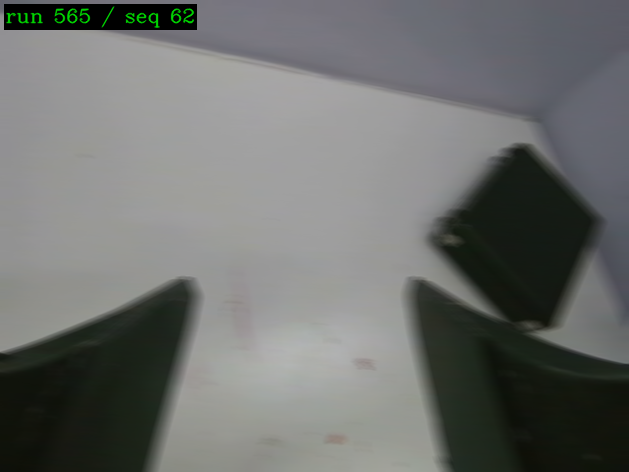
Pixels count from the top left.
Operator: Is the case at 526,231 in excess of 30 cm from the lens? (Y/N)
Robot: Y
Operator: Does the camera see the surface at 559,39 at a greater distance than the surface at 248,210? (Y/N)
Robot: Y
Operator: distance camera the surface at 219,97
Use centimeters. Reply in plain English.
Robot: Approximately 56 cm.
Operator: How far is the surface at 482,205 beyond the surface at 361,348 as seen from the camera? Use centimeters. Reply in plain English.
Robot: 10 cm, approximately.
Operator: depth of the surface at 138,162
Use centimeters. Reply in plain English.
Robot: The depth is 47 cm.
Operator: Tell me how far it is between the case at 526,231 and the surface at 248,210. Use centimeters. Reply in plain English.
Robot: Somewhere around 43 cm.
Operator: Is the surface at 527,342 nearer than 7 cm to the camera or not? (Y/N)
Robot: N
